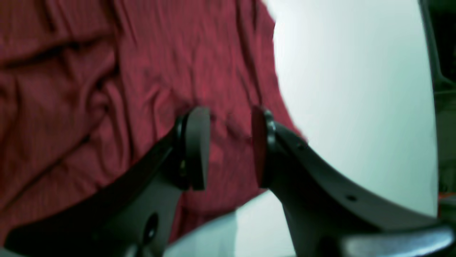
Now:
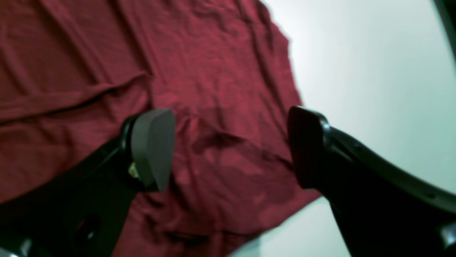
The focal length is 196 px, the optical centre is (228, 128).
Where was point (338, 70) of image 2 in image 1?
[319, 60]
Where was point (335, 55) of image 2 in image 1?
[317, 45]
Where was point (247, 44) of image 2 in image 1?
[230, 19]
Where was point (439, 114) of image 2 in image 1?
[404, 116]
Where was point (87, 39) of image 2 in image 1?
out of view
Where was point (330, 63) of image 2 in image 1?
[311, 52]
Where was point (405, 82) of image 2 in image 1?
[378, 82]
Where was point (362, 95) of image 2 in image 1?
[337, 88]
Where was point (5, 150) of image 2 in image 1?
out of view
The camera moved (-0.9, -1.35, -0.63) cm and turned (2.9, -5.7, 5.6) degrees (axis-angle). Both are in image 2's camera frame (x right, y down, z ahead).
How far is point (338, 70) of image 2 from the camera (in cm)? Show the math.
Match in image 1: (319, 60)
Lens distortion: small
Corrected for the turn = (319, 60) rotated by (-2.9, 5.7, -5.6) degrees = (335, 58)
Parallax in y = 58 - 70 = -12 px
Pixels from centre = 58 - 128 = -70 px
Depth = (focal length * move down - pixels from centre * move ahead) / parallax = (196 * (-1.35) - (-70) * (-0.63)) / (-12) = (-264.6 - 44.1) / (-12) = -308.7 / (-12) = 25.7 cm
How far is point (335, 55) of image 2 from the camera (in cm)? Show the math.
Match in image 1: (317, 45)
Lens distortion: small
Corrected for the turn = (317, 45) rotated by (-2.9, 5.7, -5.6) degrees = (331, 43)
Parallax in y = 43 - 55 = -12 px
Pixels from centre = 43 - 128 = -85 px
Depth = (focal length * move down - pixels from centre * move ahead) / parallax = (196 * (-1.35) - (-85) * (-0.63)) / (-12) = (-264.6 - 53.55) / (-12) = -318.15 / (-12) = 26.5 cm
